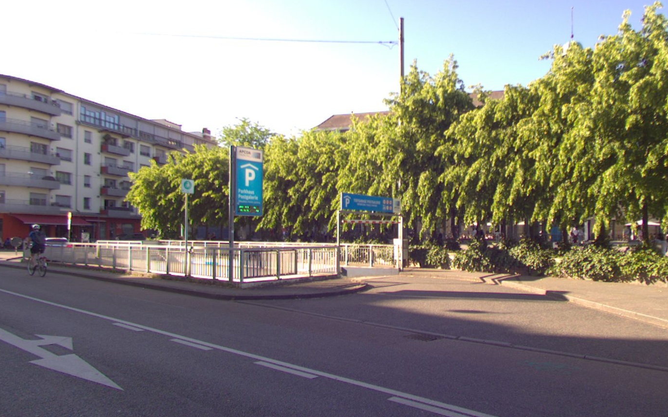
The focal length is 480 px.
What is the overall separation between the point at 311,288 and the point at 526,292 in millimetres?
5839

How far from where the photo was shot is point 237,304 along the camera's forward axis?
1166cm

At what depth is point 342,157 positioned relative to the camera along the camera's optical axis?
2540cm

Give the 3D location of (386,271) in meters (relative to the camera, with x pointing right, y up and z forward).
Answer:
(2.17, -2.51, 19.59)

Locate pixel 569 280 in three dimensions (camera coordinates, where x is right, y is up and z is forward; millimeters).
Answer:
(7151, -2144, 14340)

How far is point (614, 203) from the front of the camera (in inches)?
514

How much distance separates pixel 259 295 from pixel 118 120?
214ft

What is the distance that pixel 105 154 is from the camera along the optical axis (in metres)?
66.1

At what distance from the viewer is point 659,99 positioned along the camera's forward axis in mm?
11890

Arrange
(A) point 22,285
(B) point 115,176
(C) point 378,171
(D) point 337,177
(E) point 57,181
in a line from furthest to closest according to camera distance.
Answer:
1. (B) point 115,176
2. (E) point 57,181
3. (D) point 337,177
4. (C) point 378,171
5. (A) point 22,285

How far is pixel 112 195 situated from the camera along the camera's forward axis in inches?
2608

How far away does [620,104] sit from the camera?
1282cm

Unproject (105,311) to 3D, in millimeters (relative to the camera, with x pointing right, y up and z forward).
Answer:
(-4601, -2020, 9915)

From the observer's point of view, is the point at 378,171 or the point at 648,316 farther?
the point at 378,171

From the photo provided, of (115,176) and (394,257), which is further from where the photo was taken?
(115,176)

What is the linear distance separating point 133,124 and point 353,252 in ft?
190

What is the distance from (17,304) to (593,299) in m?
12.9

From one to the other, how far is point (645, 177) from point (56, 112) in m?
62.0

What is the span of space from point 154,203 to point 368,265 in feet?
64.3

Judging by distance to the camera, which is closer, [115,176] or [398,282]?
[398,282]

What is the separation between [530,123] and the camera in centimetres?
1551

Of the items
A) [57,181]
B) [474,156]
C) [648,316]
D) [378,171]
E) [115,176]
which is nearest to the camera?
[648,316]

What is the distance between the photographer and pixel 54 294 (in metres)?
13.1
